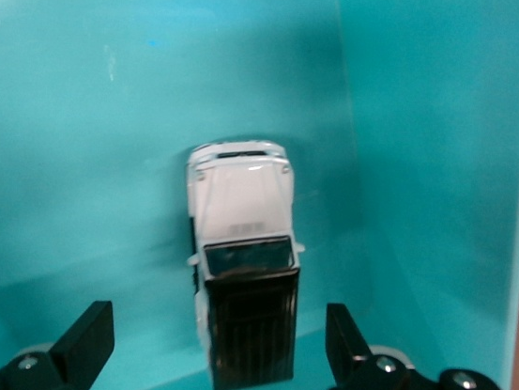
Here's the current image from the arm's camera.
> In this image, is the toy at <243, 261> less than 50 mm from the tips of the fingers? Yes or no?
Yes.
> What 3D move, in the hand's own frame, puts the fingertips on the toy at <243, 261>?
9 mm right; 21 mm up; 7 mm forward.
